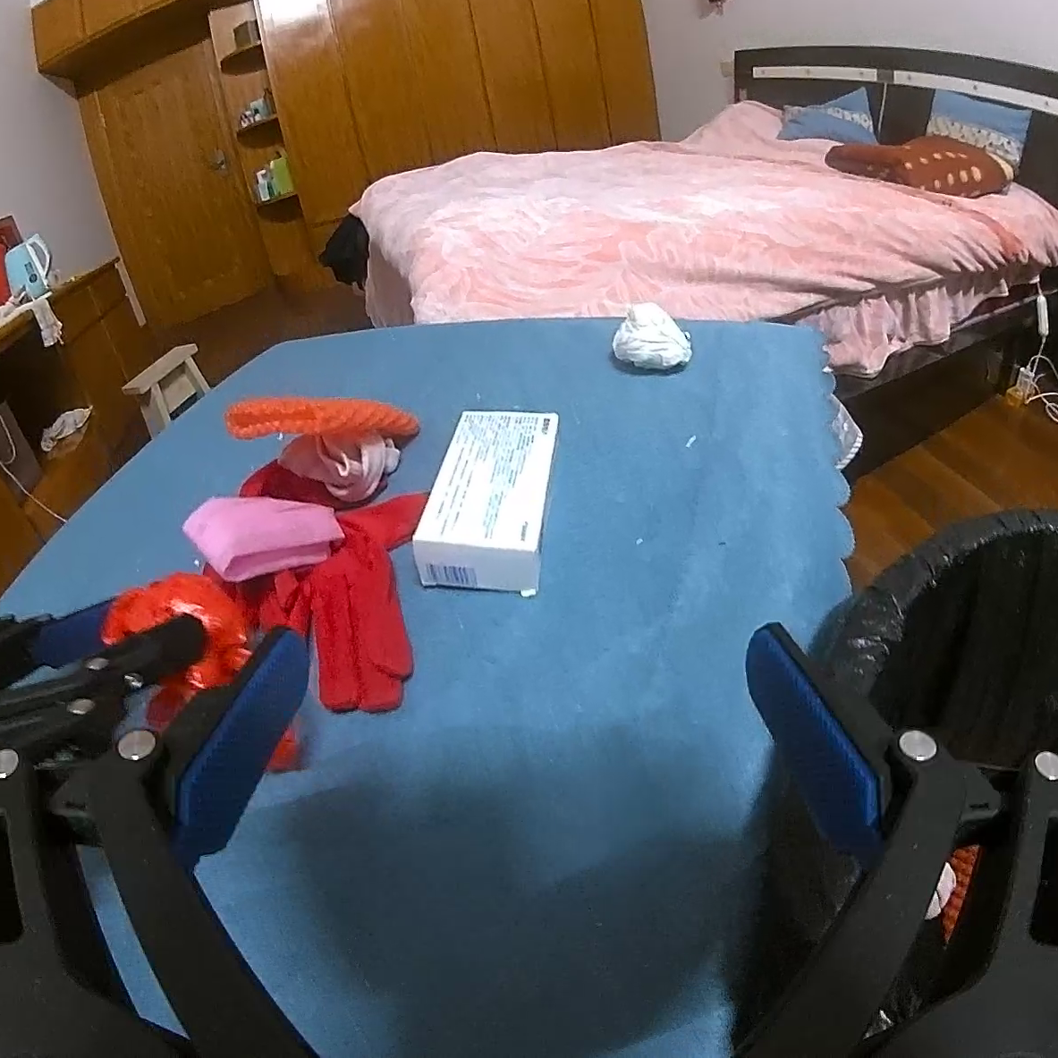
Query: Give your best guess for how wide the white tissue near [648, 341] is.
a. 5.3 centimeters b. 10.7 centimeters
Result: a.
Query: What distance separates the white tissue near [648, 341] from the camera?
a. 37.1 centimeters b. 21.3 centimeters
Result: a.
